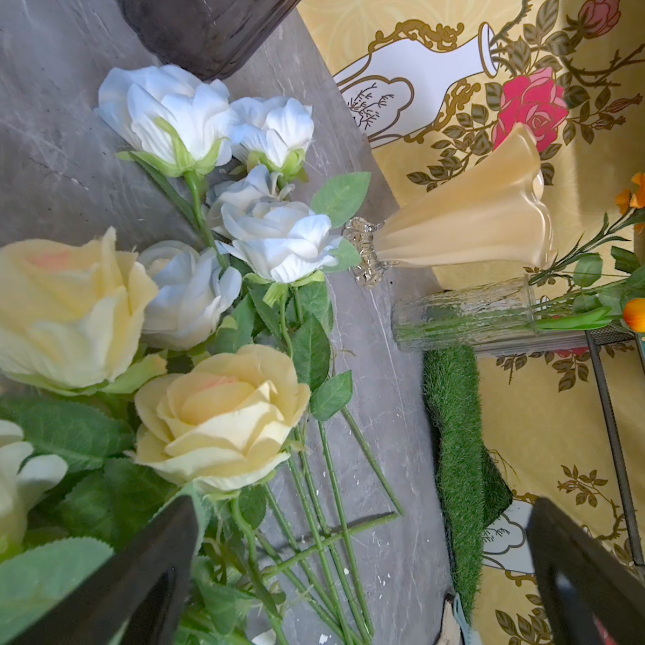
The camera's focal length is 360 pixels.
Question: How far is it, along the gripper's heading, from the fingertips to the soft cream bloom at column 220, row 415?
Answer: 5.6 cm along the approach axis.

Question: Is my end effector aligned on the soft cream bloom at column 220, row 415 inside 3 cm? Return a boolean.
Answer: False

